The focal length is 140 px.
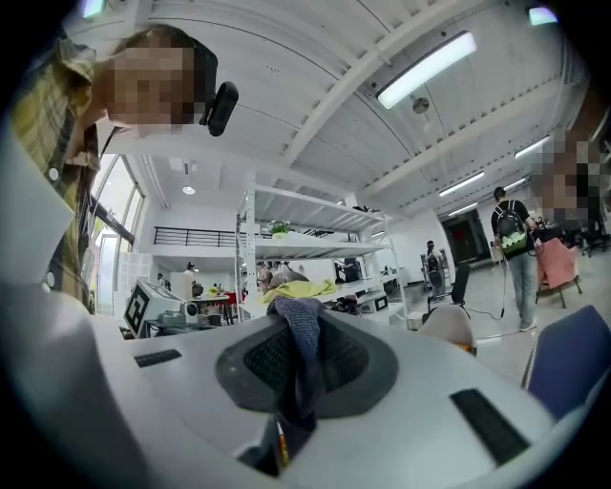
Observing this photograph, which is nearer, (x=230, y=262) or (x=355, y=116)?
(x=355, y=116)

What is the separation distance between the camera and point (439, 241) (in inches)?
157.51

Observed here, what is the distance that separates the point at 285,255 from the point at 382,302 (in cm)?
133.5

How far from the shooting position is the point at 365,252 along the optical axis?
2.12 m

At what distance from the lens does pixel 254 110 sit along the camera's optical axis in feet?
4.03

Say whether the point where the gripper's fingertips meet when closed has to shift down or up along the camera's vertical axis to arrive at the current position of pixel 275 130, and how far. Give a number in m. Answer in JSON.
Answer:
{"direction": "up", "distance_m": 1.434}

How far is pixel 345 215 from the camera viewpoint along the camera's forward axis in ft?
5.76

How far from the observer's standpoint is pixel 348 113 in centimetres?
140.7

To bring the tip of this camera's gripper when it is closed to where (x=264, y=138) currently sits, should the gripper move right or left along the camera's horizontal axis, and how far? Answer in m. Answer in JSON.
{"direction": "left", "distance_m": 0.600}

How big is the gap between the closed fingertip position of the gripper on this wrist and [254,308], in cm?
78.6

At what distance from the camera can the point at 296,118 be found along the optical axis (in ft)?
4.71

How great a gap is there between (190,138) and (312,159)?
1740 millimetres

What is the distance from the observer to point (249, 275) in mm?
794

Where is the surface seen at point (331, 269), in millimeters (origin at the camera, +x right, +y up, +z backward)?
(698, -999, -4659)

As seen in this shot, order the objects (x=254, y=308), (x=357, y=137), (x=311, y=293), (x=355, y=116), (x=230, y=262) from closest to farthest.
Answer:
(x=254, y=308) → (x=311, y=293) → (x=355, y=116) → (x=357, y=137) → (x=230, y=262)

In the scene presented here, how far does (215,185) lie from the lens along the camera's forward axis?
544.6 cm

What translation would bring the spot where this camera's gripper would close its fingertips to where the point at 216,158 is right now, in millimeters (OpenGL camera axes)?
(-1166, 1066, -1359)

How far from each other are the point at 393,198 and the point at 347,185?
5.989 feet

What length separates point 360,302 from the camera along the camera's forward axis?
67.18 inches

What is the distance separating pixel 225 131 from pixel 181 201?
6.59 m

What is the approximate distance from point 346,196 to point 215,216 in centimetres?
643.1

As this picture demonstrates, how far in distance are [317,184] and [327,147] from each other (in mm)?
630

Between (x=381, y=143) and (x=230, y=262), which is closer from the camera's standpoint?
(x=381, y=143)

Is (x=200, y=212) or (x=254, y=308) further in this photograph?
(x=200, y=212)

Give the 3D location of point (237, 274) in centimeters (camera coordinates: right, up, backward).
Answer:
(-68.4, -32.8, -124.0)

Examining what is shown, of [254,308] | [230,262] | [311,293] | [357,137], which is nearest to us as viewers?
[254,308]

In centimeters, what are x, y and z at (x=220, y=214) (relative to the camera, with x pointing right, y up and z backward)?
(-450.2, 124.8, -643.8)
